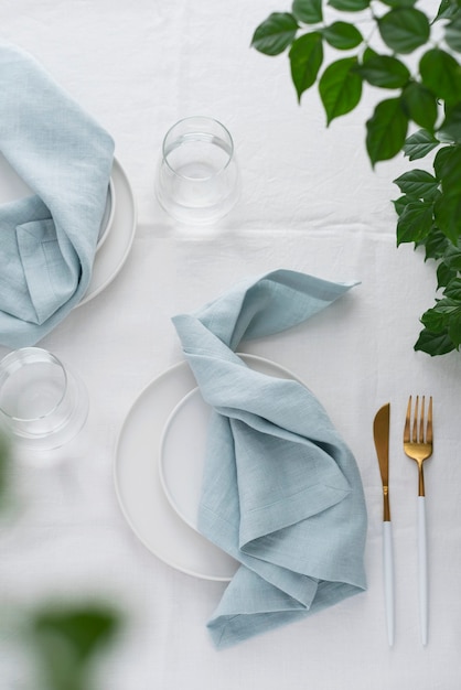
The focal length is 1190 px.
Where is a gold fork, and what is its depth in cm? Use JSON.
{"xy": [419, 455], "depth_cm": 104.0}
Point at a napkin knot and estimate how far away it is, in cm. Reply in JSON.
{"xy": [272, 465], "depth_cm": 100.8}
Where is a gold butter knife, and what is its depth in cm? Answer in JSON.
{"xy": [386, 513], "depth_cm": 102.0}
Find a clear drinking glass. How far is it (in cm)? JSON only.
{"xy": [197, 171], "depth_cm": 110.7}
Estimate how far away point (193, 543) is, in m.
1.007
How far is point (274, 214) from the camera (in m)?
1.109
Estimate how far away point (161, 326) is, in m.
1.073
